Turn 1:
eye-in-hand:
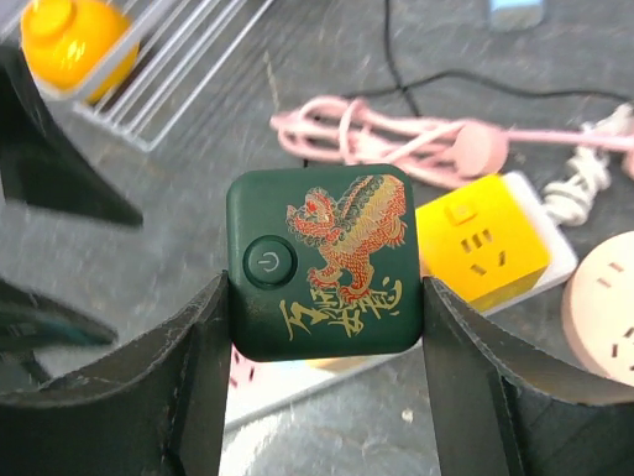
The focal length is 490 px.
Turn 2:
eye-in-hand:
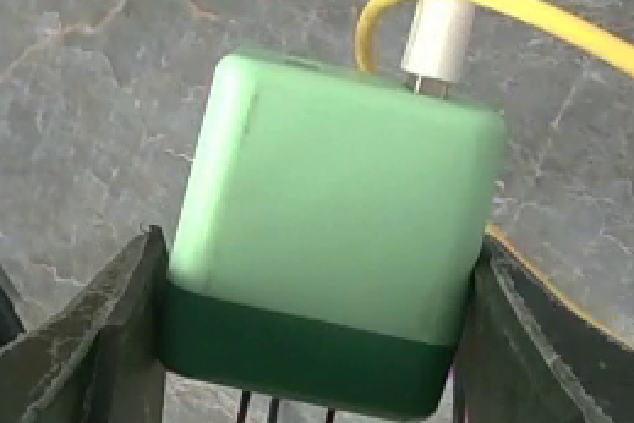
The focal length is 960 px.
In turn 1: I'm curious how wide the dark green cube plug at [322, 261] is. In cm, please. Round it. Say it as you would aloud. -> six centimetres
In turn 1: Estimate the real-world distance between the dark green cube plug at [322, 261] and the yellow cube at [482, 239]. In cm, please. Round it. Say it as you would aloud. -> fourteen centimetres
